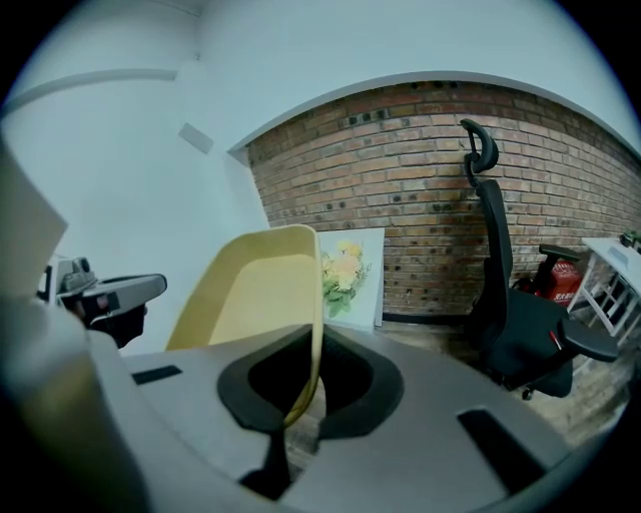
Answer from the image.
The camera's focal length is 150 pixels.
(1) Depth order question: does the spot at (325, 182) come after the spot at (261, 286) going away from the camera? Write 1 for yes and 0 for no.
Solution: 1
(2) What's the depth of the yellow bin at (258, 291) in this frame? A rough figure will do. Reply in plain English.
Solution: Estimated at 166 millimetres.
(3) Which one is more in the foreground, the spot at (420, 345) or the spot at (259, 250)? Reply in plain English.
Solution: The spot at (259, 250) is closer to the camera.
